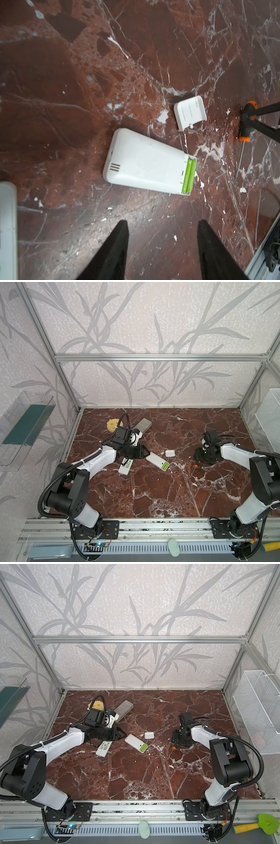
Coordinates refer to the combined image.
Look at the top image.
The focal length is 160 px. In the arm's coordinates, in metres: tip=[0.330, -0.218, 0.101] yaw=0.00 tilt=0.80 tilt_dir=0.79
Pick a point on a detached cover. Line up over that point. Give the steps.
Detached cover: at (190, 111)
Going straight down, the gripper lands at: (110, 195)
Gap right in the picture ≈ 0.109 m
Gap up in the picture ≈ 0.098 m
Picture right, in the arm's axes = (cos(yaw), sin(yaw)) = (cos(0.00), sin(0.00)) = (1.000, 0.000)
Picture up, in the arm's axes = (-sin(yaw), cos(yaw)) = (0.000, 1.000)
Move = gap right · picture right + gap up · picture up = 0.109 · (1.000, 0.000) + 0.098 · (0.000, 1.000) = (0.109, 0.098) m
Target = tip + move = (0.330, -0.218) + (0.109, 0.098) = (0.439, -0.120) m
Distance to move = √(0.109² + 0.098²) = 0.147 m
Lined up to begin with (within 0.02 m)? 0.147 ≥ 0.02, so no
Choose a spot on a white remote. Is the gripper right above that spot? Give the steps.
White remote: at (146, 167)
Going straight down, the gripper lands at: (110, 195)
Gap right in the picture ≈ 0.034 m
Gap up in the picture ≈ 0.027 m
Picture right, in the arm's axes = (cos(yaw), sin(yaw)) = (cos(0.00), sin(0.00)) = (1.000, 0.000)
Picture up, in the arm's axes = (-sin(yaw), cos(yaw)) = (0.000, 1.000)
Move = gap right · picture right + gap up · picture up = 0.034 · (1.000, 0.000) + 0.027 · (0.000, 1.000) = (0.034, 0.027) m
Target = tip + move = (0.330, -0.218) + (0.034, 0.027) = (0.364, -0.191) m
Distance to move = √(0.034² + 0.027²) = 0.043 m
Lined up (within 0.02 m)? 0.043 ≥ 0.02, so no
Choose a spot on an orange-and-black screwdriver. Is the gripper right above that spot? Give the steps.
Orange-and-black screwdriver: at (244, 139)
Going straight down, the gripper lands at: (110, 195)
Gap right in the picture ≈ 0.259 m
Gap up in the picture ≈ 0.065 m
Picture right, in the arm's axes = (cos(yaw), sin(yaw)) = (cos(0.00), sin(0.00)) = (1.000, 0.000)
Picture up, in the arm's axes = (-sin(yaw), cos(yaw)) = (0.000, 1.000)
Move = gap right · picture right + gap up · picture up = 0.259 · (1.000, 0.000) + 0.065 · (0.000, 1.000) = (0.259, 0.065) m
Target = tip + move = (0.330, -0.218) + (0.259, 0.065) = (0.589, -0.153) m
Distance to move = √(0.259² + 0.065²) = 0.267 m
Lined up (within 0.02 m)? 0.267 ≥ 0.02, so no
